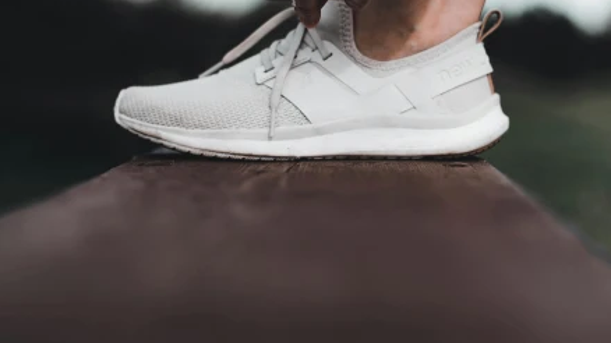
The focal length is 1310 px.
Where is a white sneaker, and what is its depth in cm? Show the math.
Position in the image: (328, 98)
Edges: (116, 109), (493, 89)
Span in the image = √((493 - 116)² + (109 - 89)²) = 378 px
Real span ≈ 27.3 cm
Distance from the camera = focal length × real span / span in the image = 1310 × 27.3 / 378 = 94.6 cm
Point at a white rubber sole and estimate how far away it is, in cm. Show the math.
Position in the image: (336, 140)
Edges: (122, 126), (504, 134)
Span in the image = √((504 - 122)² + (134 - 126)²) = 382 px
Real span ≈ 27.5 cm
Distance from the camera = focal length × real span / span in the image = 1310 × 27.5 / 382 = 94.3 cm
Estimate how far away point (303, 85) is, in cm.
95.1
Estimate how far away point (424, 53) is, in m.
0.941
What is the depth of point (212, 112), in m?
0.948
